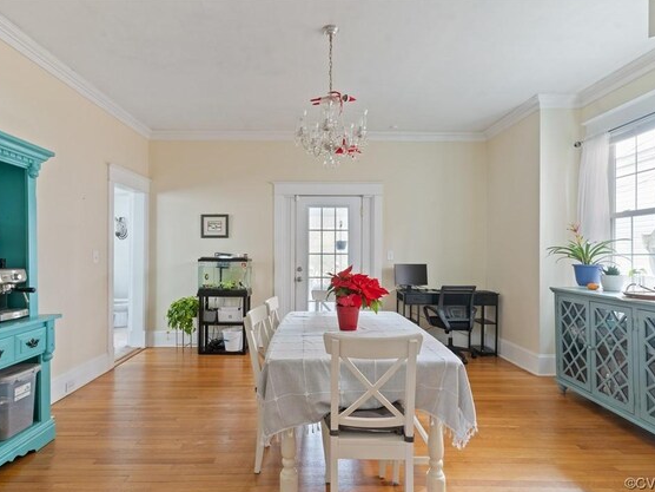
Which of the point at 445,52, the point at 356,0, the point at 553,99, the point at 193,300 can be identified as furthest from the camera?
the point at 193,300

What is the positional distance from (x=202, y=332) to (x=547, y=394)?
3.70 m

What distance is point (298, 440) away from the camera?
2.64 metres

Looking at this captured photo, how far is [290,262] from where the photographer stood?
5.16 m

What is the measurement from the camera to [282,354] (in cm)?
196

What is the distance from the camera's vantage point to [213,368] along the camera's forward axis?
4.18 meters

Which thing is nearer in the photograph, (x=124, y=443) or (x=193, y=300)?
(x=124, y=443)

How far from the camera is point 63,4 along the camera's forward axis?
7.92ft

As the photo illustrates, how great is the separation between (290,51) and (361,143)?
0.92 m

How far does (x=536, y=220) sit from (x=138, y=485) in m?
3.99

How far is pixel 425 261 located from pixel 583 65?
8.76ft

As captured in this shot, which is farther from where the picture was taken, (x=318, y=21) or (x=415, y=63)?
(x=415, y=63)

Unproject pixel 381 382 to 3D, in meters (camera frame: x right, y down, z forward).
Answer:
(0.23, 0.60, 1.74)

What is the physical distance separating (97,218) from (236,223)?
1.67 m

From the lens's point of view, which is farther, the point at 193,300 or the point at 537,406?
the point at 193,300

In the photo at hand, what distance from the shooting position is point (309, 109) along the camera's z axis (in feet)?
14.1

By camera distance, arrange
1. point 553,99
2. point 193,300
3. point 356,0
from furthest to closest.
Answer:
point 193,300 → point 553,99 → point 356,0

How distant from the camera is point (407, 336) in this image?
170 centimetres

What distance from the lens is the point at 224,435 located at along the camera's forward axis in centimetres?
267

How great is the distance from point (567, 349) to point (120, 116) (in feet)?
16.4

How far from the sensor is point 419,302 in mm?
4724

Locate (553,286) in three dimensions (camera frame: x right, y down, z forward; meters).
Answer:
(2.26, 0.40, 4.00)

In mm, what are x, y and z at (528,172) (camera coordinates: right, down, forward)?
(2115, -769, 4205)
